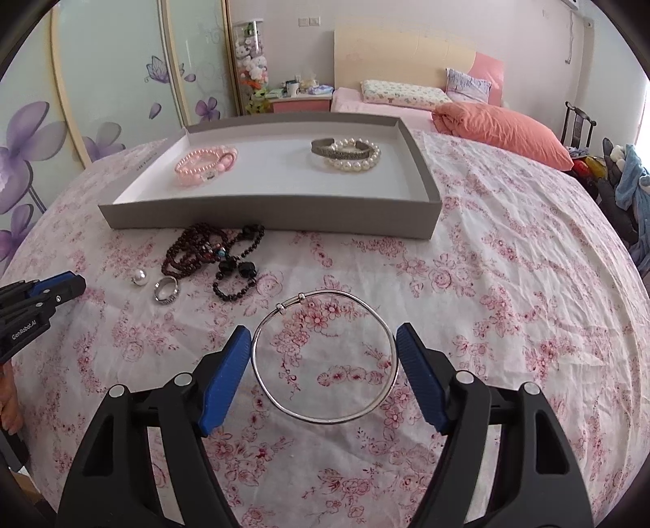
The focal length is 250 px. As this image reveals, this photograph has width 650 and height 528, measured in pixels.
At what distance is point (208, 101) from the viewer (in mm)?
1411

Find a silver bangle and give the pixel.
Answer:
[325, 358]

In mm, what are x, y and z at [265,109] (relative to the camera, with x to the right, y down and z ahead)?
(-481, -1256, 1727)

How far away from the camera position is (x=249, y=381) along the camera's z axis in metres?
0.116

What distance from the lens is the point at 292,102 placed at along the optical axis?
1584mm

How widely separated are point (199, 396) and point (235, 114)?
2.392 m

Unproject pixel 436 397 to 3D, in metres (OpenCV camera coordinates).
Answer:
(0.036, 0.043, 0.067)

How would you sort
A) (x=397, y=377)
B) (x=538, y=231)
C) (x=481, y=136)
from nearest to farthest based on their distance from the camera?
(x=397, y=377), (x=538, y=231), (x=481, y=136)

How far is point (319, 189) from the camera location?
221mm

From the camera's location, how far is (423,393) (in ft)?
0.252

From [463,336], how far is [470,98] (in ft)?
7.090

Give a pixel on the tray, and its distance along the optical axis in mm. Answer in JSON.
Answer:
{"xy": [268, 215], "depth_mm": 175}

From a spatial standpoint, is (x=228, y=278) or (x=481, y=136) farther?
(x=481, y=136)

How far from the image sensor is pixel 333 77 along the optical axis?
166.2cm

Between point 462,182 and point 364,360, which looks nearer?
point 364,360

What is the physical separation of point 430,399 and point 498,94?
97.90 inches

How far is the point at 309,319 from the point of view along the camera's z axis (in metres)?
0.140

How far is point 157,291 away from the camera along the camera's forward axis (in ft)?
0.495

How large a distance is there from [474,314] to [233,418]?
15.2cm
